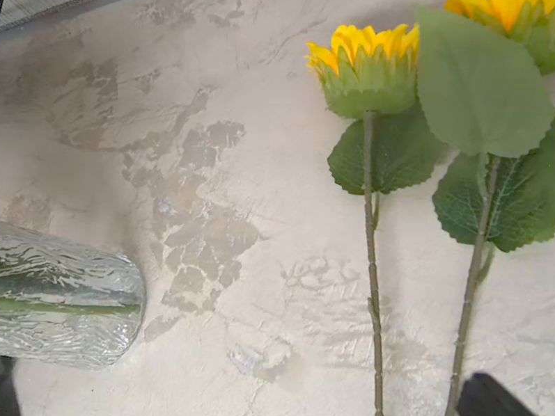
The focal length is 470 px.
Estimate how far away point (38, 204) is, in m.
0.48
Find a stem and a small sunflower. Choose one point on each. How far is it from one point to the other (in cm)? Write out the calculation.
Stem: at (494, 161), depth ≈ 26.9 cm
Small sunflower: at (365, 68), depth ≈ 28.8 cm
Offset across the image ≈ 8.7 cm
Depth offset = 28.8 - 26.9 = 1.9 cm
Total distance = √(offset across the image² + depth offset²) = √(8.7² + 1.9²) = 8.9 cm
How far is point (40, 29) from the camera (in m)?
0.61
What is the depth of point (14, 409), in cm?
9.7
